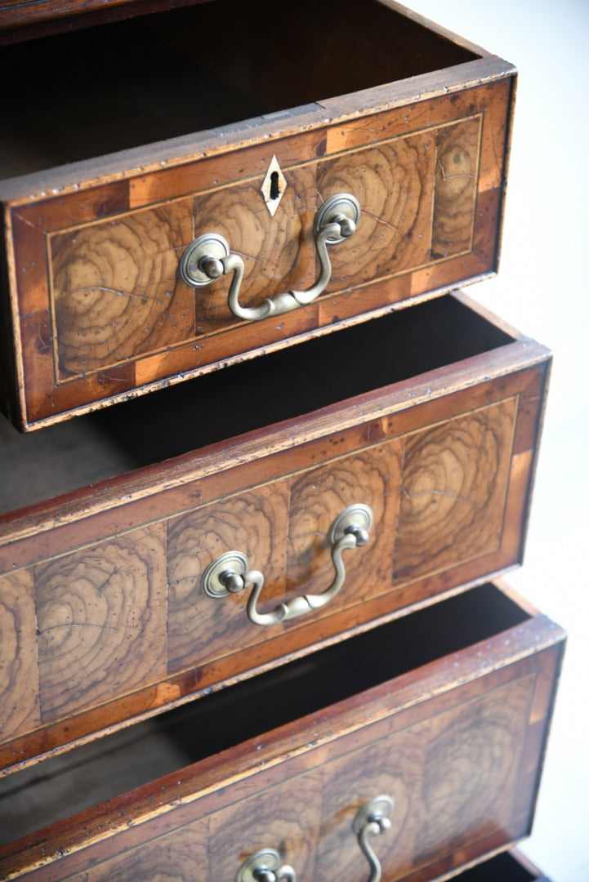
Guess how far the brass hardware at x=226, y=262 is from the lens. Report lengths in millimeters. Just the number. 1548
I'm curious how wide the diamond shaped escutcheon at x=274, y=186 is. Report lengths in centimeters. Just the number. 1.6
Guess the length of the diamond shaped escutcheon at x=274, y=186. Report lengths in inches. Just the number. 1.5
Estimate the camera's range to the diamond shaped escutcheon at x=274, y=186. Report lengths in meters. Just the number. 1.554
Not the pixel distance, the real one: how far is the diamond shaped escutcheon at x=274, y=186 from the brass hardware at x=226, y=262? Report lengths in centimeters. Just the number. 5.9
